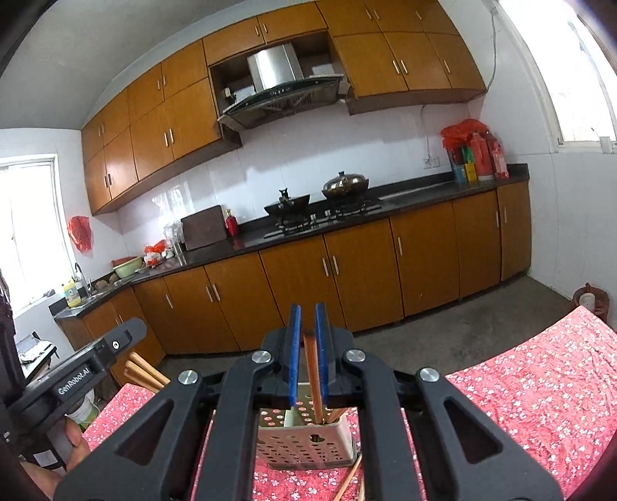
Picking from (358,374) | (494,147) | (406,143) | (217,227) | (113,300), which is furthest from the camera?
(217,227)

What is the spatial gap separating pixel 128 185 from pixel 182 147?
630mm

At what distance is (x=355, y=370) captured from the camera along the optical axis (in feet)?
0.235

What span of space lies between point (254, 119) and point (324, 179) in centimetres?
69.8

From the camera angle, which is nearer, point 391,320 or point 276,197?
point 391,320

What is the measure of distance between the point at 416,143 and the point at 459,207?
2.410ft

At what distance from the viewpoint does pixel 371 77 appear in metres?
1.205

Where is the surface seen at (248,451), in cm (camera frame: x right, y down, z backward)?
(-1.5, 5.0, -4.2)

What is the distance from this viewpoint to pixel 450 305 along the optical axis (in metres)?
1.427

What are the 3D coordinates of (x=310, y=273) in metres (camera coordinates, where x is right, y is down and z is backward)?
(0.011, 0.131, -1.354)

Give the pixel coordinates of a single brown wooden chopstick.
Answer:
(313, 370)

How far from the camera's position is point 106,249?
1747 mm

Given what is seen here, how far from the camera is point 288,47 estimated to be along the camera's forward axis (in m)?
1.221

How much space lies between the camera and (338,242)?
129.9cm

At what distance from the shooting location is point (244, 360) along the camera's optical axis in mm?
75

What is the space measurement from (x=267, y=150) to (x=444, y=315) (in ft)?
5.817

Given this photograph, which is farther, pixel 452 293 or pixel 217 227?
pixel 217 227

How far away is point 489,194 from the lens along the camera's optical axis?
1.145 m
